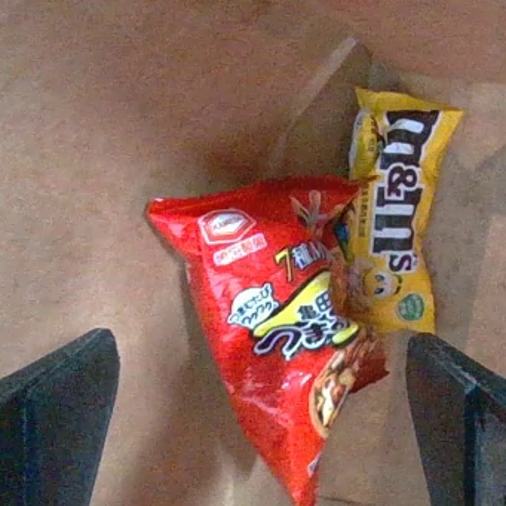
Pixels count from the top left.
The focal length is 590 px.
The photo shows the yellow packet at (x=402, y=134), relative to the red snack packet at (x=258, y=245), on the right.
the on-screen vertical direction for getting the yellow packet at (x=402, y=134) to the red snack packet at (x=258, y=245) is down
